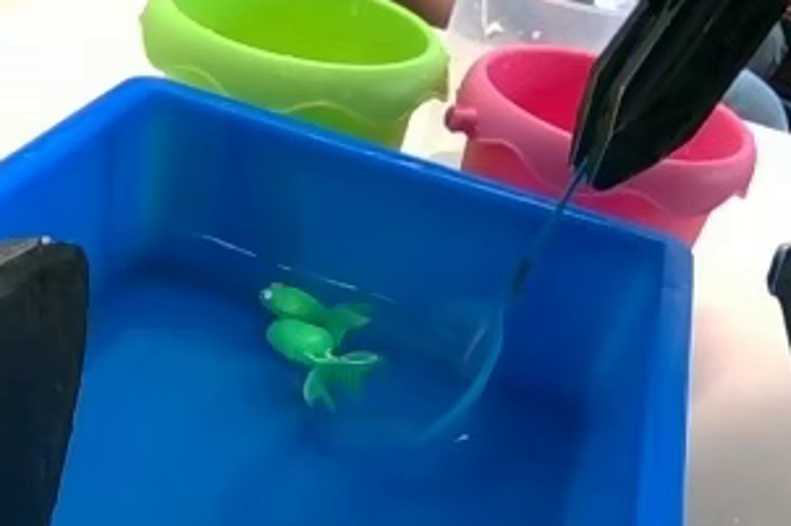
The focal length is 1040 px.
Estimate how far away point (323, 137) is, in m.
0.334
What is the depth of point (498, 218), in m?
0.318
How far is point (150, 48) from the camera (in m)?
0.369
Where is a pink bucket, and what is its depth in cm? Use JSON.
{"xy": [700, 179], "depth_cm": 32.2}
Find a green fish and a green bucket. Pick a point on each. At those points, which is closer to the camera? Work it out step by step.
Green fish: at (305, 344), depth ≈ 33.8 cm
Green bucket: at (263, 27), depth ≈ 44.9 cm
Compare the depths: 33.8 < 44.9
Closer: green fish
